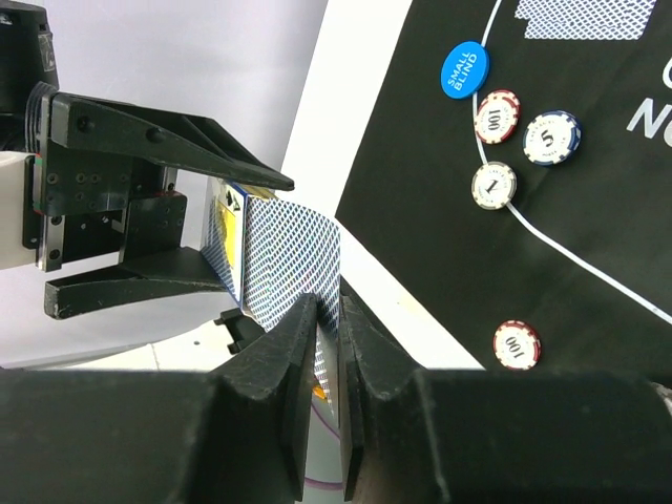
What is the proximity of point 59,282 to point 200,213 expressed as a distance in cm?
49.5

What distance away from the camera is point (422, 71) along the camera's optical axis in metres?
0.43

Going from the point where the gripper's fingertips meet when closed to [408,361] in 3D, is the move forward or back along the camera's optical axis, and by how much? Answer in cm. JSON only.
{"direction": "back", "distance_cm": 6.3}

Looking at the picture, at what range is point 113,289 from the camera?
23.5 centimetres

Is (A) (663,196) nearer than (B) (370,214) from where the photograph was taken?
Yes

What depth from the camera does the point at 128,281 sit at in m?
0.24

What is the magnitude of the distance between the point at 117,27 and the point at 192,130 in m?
0.37

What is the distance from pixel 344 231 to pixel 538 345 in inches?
10.90

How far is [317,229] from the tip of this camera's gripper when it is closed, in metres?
0.03

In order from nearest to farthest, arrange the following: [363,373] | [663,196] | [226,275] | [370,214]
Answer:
1. [363,373]
2. [226,275]
3. [663,196]
4. [370,214]

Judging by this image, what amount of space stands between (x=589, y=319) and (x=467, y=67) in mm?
240

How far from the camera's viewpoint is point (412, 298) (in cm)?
45.0

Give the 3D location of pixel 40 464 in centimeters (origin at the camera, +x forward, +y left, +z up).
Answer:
(2.9, 2.1, -1.5)

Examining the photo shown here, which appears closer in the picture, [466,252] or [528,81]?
[528,81]

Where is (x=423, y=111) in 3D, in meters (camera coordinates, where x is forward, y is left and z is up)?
(0.428, -0.093, 0.144)

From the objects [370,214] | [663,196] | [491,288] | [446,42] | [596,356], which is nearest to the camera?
[663,196]

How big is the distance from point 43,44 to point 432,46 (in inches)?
13.08

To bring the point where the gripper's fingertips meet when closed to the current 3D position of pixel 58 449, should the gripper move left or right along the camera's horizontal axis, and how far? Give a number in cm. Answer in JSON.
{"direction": "left", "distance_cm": 1.7}

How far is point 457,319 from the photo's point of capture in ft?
1.32

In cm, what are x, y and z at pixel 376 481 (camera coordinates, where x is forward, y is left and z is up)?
(6.2, -0.6, -3.5)

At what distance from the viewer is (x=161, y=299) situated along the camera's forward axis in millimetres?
750

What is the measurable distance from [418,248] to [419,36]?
0.727 feet

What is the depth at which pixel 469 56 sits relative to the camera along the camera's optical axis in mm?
374

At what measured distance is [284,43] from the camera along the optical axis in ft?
2.00

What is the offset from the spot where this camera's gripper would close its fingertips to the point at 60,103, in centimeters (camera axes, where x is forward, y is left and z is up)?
(3.6, 12.1, 8.5)

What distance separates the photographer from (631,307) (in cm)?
28.2

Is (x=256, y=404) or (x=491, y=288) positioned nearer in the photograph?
(x=256, y=404)
